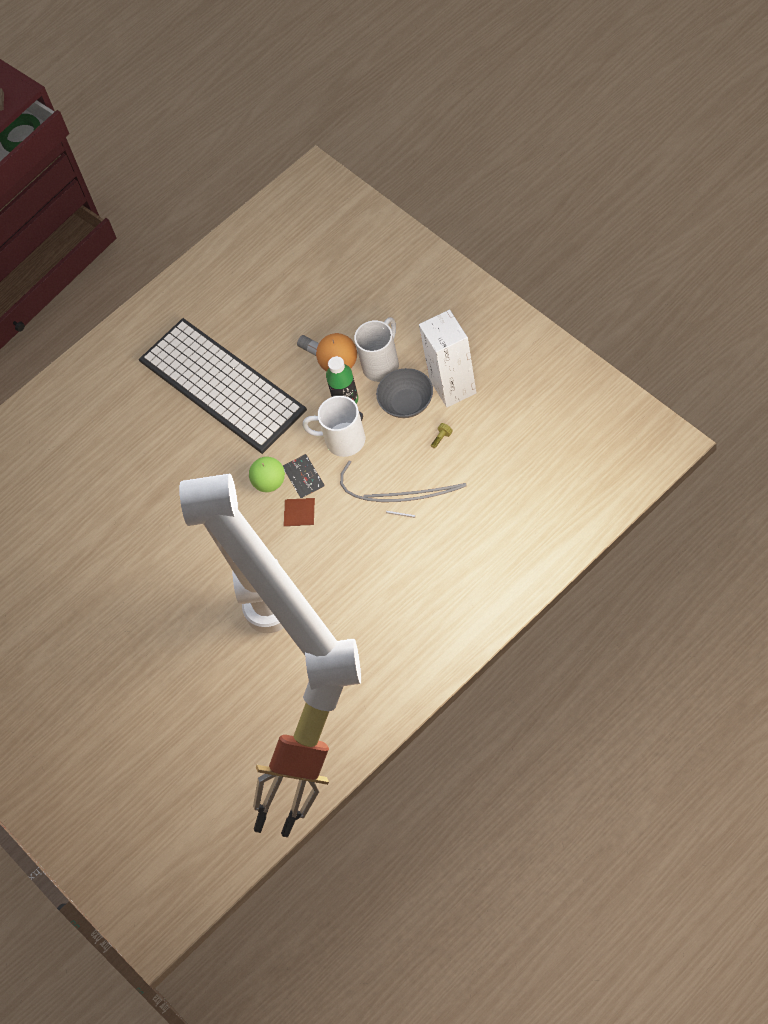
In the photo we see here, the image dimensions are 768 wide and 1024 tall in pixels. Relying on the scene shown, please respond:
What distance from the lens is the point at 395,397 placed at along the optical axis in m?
3.582

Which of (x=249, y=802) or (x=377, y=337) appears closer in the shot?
(x=249, y=802)

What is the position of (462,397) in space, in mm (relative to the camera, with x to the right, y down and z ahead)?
(154, -225, 3555)

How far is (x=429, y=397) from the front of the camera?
3.547m

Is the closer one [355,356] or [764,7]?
[355,356]

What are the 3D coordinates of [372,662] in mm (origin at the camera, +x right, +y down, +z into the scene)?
(-21, 276, 3312)

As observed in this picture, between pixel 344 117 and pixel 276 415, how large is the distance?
1.709 meters

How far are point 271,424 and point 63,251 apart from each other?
1.569m

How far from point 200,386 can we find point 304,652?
0.925m

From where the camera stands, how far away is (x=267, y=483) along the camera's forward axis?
347.1cm

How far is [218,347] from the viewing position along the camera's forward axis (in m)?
3.685

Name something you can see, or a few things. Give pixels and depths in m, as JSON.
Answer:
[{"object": "bottle", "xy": [341, 379], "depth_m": 3.503}, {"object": "mug", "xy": [339, 426], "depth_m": 3.566}]

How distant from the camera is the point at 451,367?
3.453 meters

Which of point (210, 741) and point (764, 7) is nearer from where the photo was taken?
point (210, 741)

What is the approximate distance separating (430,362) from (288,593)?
2.603 ft

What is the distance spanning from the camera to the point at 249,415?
11.780 feet

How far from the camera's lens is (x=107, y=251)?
4905mm

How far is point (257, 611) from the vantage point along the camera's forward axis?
333.9 centimetres
